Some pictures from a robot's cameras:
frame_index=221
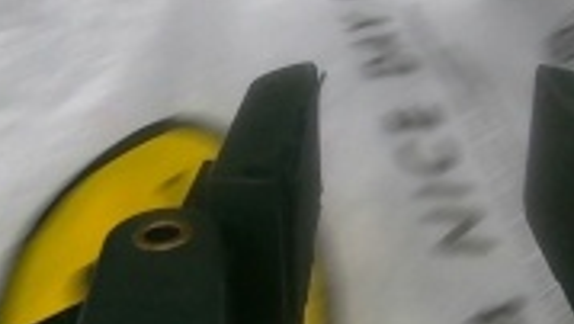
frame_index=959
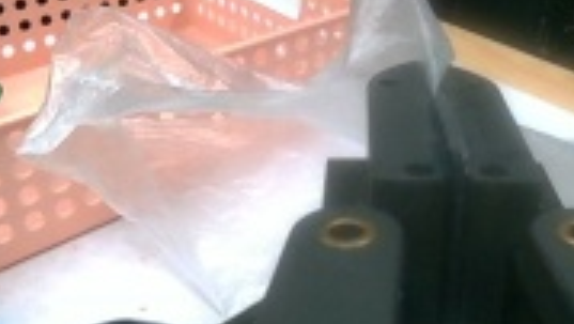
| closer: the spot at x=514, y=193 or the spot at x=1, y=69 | spot at x=514, y=193 |
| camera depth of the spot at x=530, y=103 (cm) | 49 |
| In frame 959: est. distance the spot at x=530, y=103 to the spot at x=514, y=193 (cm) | 44 |
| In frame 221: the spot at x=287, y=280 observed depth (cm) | 8 |
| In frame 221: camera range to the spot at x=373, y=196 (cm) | 20 |
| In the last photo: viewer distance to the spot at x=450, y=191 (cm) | 8 |
